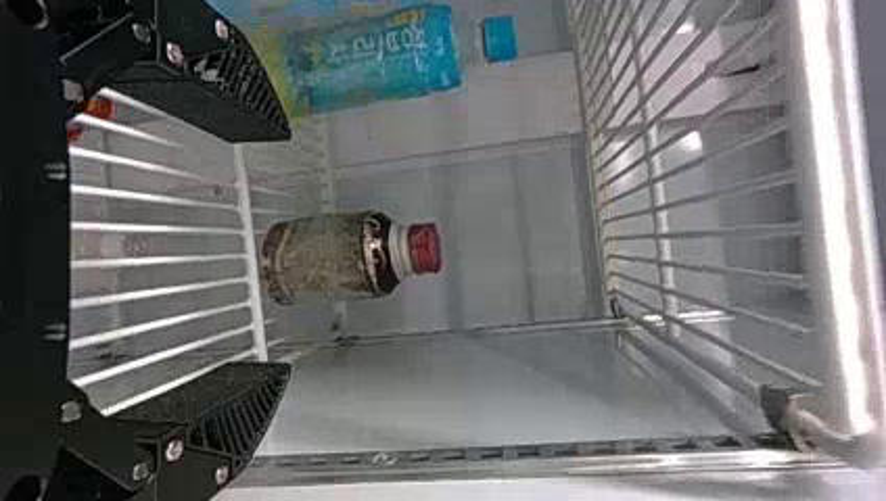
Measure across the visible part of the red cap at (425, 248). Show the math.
Real span ≈ 3.5 cm
Edge pixels: (422, 224), (428, 272)
Span in the image = √((428 - 422)² + (272 - 224)²) = 48 px
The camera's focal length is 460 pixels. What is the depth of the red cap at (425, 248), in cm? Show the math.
Distance = focal length · real span / span in the image = 460 · 3.5 / 48 = 33.5 cm
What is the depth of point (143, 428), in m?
0.107
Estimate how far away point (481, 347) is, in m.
0.392
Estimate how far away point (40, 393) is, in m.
0.076
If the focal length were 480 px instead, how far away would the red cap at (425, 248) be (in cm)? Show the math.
Distance = focal length · real span / span in the image = 480 · 3.5 / 48 = 35.0 cm
